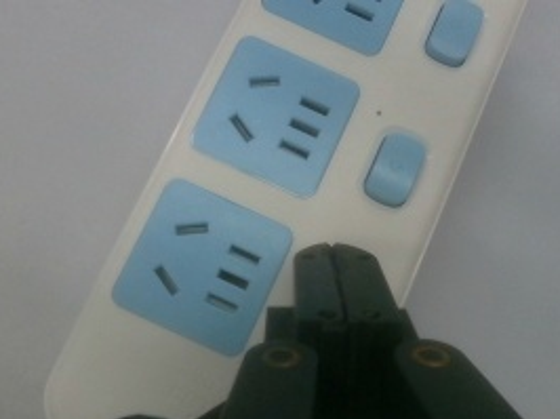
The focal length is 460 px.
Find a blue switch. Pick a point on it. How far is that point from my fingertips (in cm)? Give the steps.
Where the fingertips would meet: at (325, 279), depth: about 11.2 cm
Blue switch: at (392, 167), depth: about 10.9 cm
Ahead = object depth - fingertip depth = 10.9 - 11.2 = -0.3 cm
Right of the fingertips: about 1.6 cm
Down from the fingertips: about -2.7 cm
Total distance = sqrt(ahead^2 + right^2 + down^2) = sqrt((-0.3)^2 + 1.6^2 + (-2.7)^2) = 3.2 cm
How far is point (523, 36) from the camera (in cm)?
16.0
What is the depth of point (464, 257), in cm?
14.9
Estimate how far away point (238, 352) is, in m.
0.10
